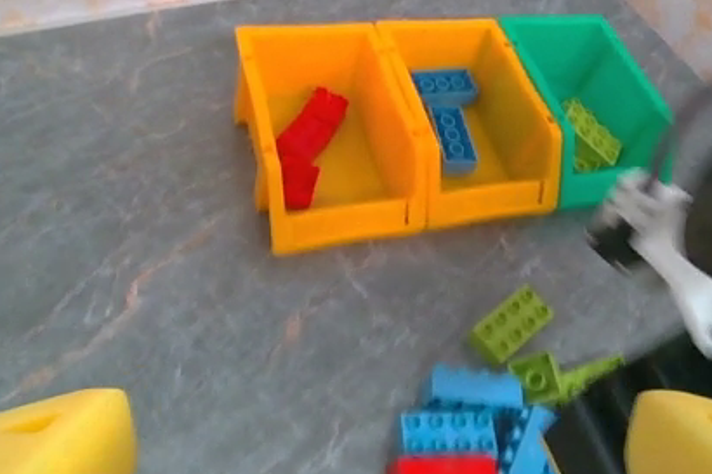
Prompt: Sweeping a ruler's edge top-to-bottom across the picture, which object does it meet first, the blue brick at [428, 431] or the small yellow-green lego at [521, 315]?
Response: The small yellow-green lego

Prompt: A caption banner slides in from one edge of the photo. From which edge, top or bottom, must it come to cover the small yellow-green lego at [521, 315] before the blue brick at [428, 431]?
Response: Top

